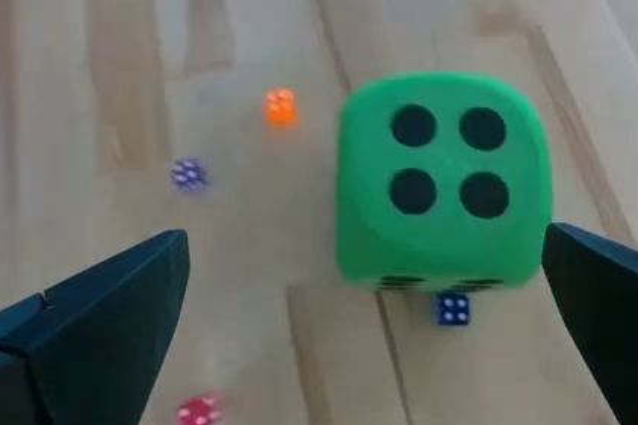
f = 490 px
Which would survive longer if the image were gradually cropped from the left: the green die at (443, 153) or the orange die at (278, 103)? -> The green die.
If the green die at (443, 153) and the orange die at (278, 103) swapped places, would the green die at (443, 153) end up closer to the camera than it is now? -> No.
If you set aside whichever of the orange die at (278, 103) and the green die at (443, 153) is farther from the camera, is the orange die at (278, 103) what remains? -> No.
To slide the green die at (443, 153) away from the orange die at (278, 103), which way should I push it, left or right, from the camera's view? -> Right.
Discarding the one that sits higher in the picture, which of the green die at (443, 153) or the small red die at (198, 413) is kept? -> The small red die.
